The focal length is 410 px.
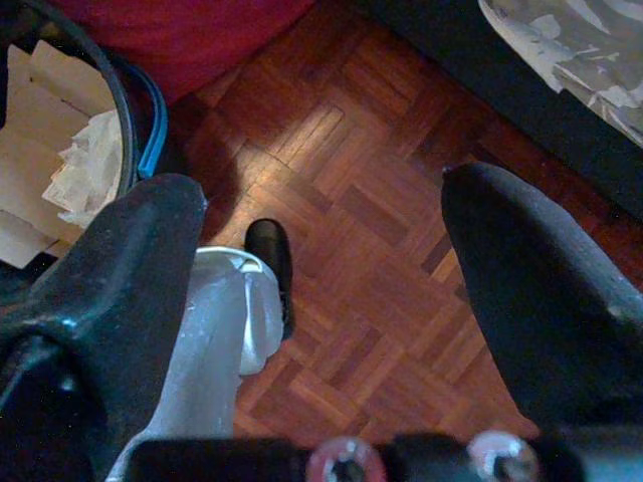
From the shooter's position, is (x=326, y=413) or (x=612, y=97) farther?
(x=326, y=413)

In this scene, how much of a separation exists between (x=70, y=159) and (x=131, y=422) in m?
0.53

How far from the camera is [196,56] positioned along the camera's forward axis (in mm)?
562

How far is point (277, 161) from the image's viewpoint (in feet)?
2.12

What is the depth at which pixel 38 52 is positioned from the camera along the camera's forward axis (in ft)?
1.45

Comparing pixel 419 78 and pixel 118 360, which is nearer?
pixel 118 360

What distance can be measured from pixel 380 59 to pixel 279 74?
0.16 m

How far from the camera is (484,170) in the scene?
8.5 centimetres

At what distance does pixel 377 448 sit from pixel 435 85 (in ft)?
2.18

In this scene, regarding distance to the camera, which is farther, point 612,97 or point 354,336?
point 354,336

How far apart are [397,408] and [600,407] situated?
2.280ft

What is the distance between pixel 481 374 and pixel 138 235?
0.73 m

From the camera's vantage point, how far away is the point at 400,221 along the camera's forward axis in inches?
25.77

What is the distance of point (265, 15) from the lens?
589mm

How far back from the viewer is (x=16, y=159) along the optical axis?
19.61 inches

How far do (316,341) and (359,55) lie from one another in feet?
1.52

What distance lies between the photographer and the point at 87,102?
18.60 inches

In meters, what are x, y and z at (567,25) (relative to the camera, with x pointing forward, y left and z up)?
(0.390, -0.244, 0.209)

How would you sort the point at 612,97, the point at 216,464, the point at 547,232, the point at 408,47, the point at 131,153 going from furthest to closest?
the point at 408,47 > the point at 612,97 > the point at 131,153 > the point at 547,232 > the point at 216,464

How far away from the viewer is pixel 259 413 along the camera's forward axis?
2.268 feet

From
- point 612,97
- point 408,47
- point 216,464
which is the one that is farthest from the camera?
point 408,47

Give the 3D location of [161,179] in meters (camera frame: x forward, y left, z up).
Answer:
(0.086, 0.033, 0.013)

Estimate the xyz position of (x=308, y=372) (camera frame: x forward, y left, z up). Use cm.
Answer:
(67.9, 1.4, -22.2)
